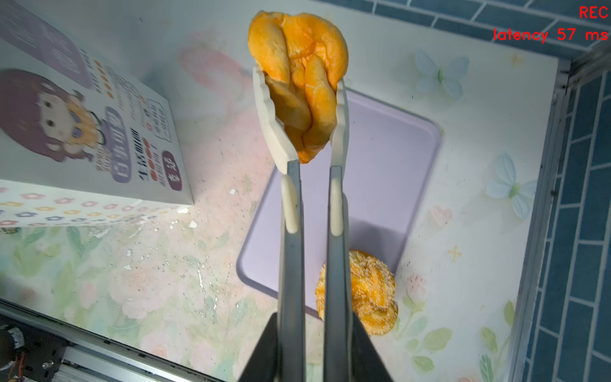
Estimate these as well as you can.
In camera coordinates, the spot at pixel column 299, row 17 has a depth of 126 mm.
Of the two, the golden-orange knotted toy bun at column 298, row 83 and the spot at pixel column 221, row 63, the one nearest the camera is the golden-orange knotted toy bun at column 298, row 83.
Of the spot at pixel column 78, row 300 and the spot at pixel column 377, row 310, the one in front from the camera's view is the spot at pixel column 377, row 310.
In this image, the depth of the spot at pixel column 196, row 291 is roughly 398 mm.
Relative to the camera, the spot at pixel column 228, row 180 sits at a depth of 416 mm.
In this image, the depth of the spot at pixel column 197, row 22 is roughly 454 mm.
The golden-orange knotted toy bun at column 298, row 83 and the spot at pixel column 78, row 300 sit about 567 mm from each other.
